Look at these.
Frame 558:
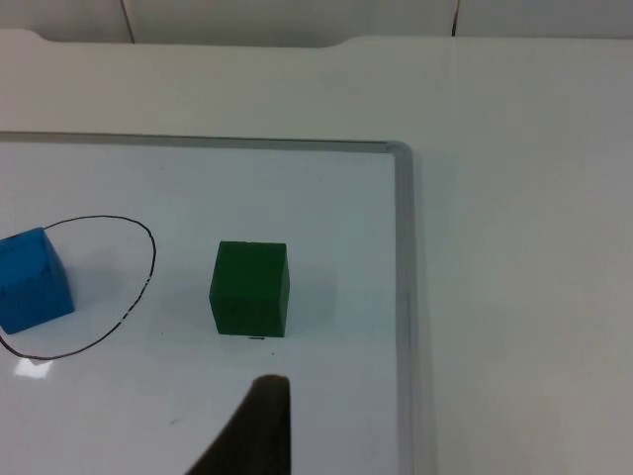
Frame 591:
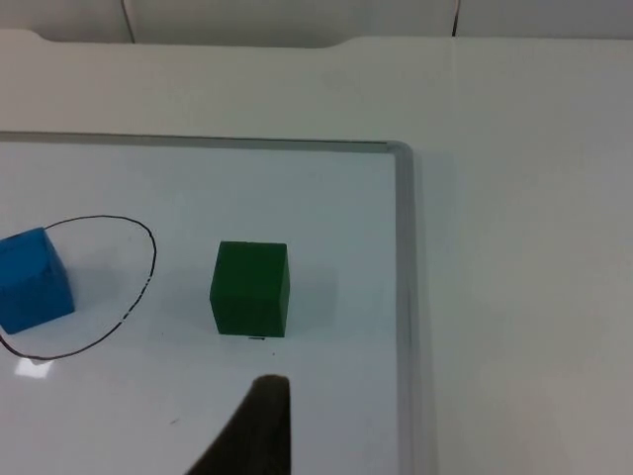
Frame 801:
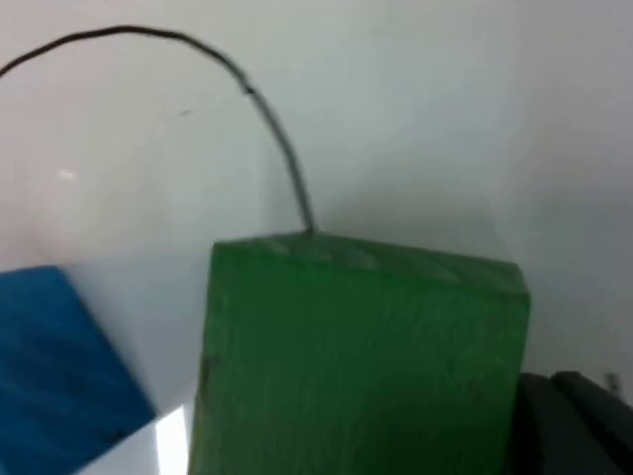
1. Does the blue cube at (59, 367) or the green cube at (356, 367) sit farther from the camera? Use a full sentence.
Checking the blue cube at (59, 367) against the green cube at (356, 367), the farther from the camera turns out to be the blue cube.
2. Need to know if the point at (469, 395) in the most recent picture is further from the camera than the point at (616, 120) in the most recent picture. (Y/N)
N
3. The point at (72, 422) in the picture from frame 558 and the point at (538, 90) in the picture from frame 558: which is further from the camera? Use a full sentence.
Of the point at (72, 422) in the picture from frame 558 and the point at (538, 90) in the picture from frame 558, the one farther from the camera is the point at (538, 90) in the picture from frame 558.
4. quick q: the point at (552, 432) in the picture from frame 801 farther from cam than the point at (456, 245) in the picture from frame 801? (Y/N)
N
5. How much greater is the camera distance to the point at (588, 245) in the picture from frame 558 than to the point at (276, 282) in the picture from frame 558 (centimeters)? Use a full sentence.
Taking the point at (276, 282) in the picture from frame 558 as the reference, the point at (588, 245) in the picture from frame 558 is farther away by 8.3 cm.
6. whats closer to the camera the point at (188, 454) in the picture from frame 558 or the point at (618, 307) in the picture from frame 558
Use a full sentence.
Of the point at (188, 454) in the picture from frame 558 and the point at (618, 307) in the picture from frame 558, the lower depth value goes to the point at (188, 454) in the picture from frame 558.
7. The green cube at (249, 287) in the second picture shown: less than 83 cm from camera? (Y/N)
Y
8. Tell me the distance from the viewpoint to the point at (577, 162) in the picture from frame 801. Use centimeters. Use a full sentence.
The camera sees the point at (577, 162) in the picture from frame 801 at a depth of 12.5 cm.
